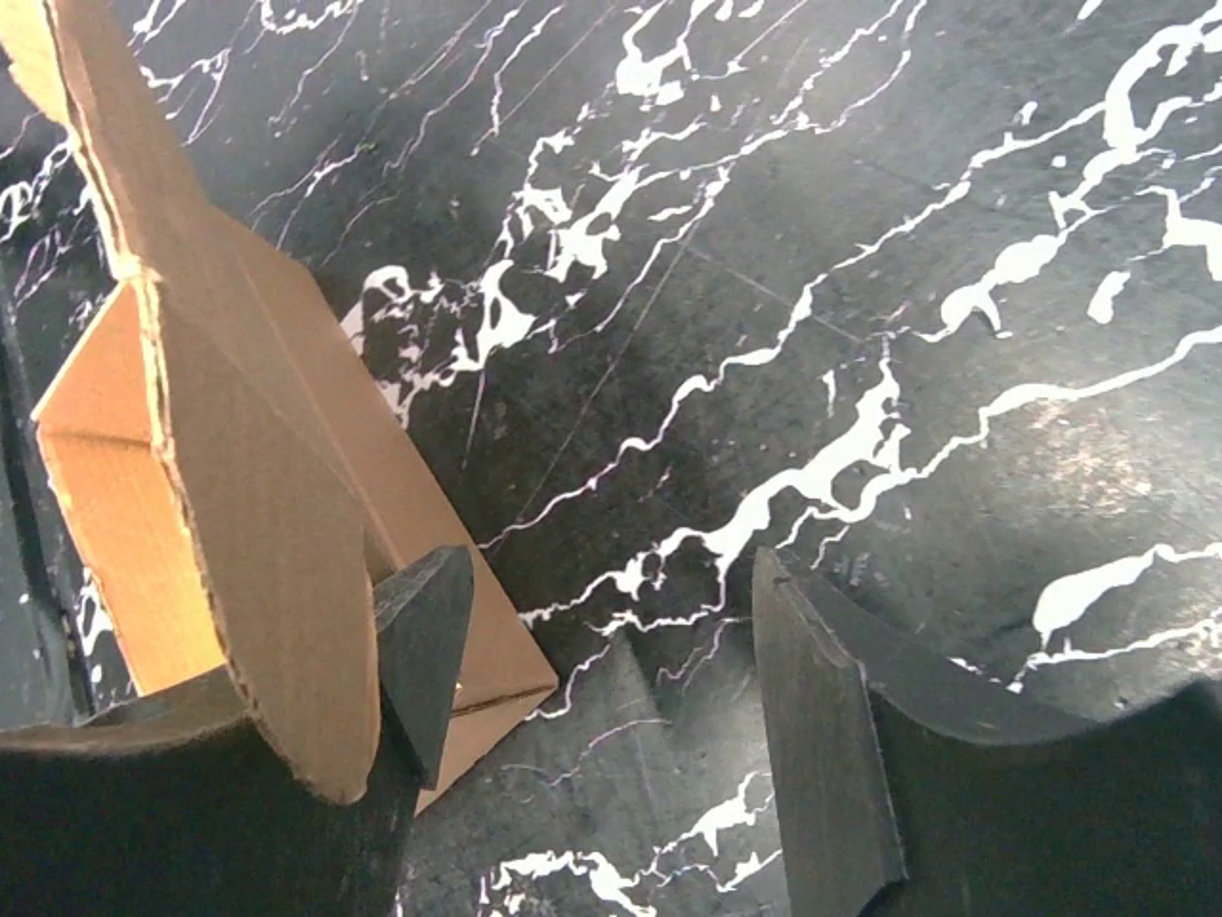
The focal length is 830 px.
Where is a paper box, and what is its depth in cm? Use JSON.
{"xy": [251, 495], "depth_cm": 7.5}
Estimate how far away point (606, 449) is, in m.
0.233
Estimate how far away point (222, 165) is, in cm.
32.9
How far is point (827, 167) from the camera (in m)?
0.211
